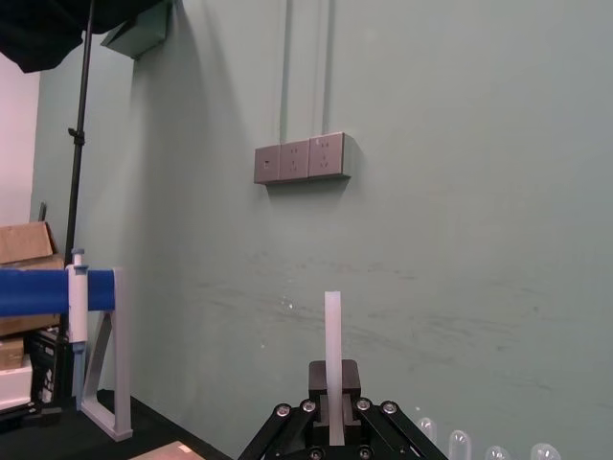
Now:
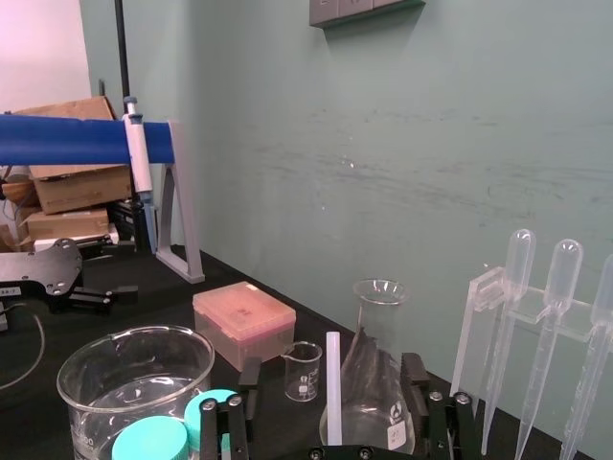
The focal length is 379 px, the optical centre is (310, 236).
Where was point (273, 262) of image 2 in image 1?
[209, 402]
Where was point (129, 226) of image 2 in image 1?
[48, 358]
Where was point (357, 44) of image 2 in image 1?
[295, 201]
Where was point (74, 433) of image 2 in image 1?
out of view
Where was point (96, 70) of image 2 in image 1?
[39, 194]
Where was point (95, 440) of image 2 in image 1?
out of view
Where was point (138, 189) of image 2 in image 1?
[72, 339]
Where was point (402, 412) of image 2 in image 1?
out of view
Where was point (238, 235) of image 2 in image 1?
[172, 371]
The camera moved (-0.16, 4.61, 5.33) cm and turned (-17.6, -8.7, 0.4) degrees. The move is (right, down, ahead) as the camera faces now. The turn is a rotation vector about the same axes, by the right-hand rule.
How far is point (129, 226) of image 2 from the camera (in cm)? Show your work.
In image 1: (48, 358)
Lens distortion: small
Corrected for the turn = (48, 358) rotated by (17.6, 8.7, -0.4) degrees = (136, 234)
Disparity in y = 234 − 226 = 8 px, too small to triangulate
Depth ≈ 170.3 cm
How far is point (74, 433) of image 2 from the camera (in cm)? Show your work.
In image 1: out of view, so can't triangulate
Depth ≈ 22.2 cm
